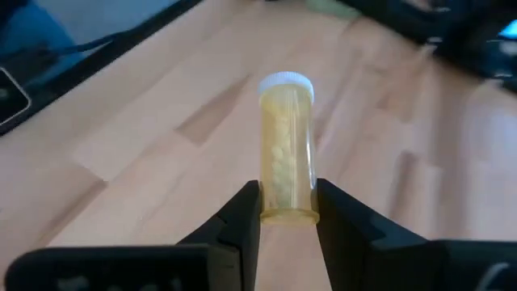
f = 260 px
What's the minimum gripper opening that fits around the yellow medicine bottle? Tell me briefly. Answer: 21 mm wide.
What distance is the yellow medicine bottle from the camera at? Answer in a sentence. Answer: That's 102 mm.
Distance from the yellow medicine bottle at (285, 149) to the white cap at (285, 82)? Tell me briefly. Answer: About 33 mm, straight-line.
